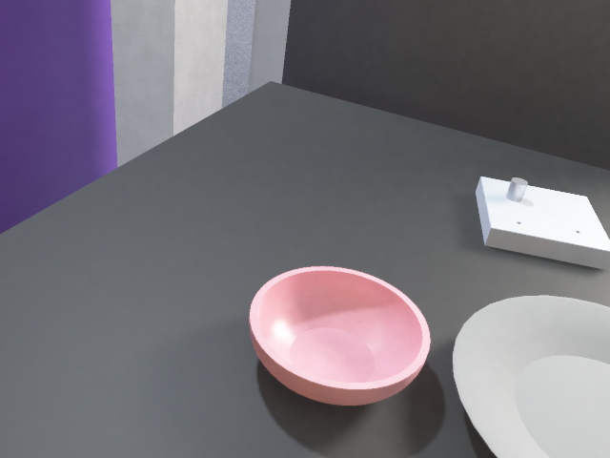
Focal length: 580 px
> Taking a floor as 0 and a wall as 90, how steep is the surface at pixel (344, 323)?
28°.
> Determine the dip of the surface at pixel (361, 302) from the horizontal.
53°.
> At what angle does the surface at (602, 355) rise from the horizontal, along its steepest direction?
23°.
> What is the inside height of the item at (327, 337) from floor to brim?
29 mm.
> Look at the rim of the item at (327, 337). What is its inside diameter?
94 mm.
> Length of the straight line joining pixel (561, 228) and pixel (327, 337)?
248 mm.
